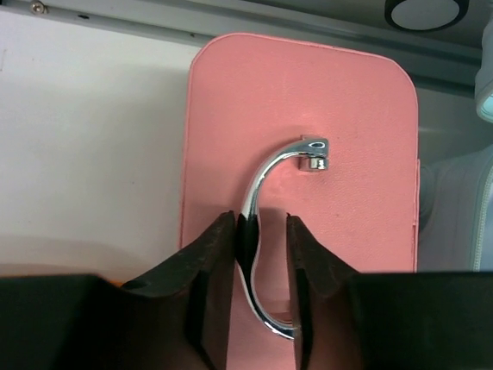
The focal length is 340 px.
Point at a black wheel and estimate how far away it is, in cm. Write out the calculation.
Pixel: (427, 2)
Edge pixels: (385, 1), (468, 3)
Size in the image = √((468 − 385)² + (3 − 1)²) = 83 px
Real size ≈ 5.2 cm
Distance from the camera = focal length × real size / size in the image = 340 × 5.2 / 83 = 21.3 cm
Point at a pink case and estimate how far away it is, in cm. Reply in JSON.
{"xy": [263, 92], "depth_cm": 15.8}
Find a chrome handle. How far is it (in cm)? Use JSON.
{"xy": [311, 149], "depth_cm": 15.0}
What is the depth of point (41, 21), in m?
0.289
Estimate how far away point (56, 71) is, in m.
0.289
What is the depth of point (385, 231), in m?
0.166
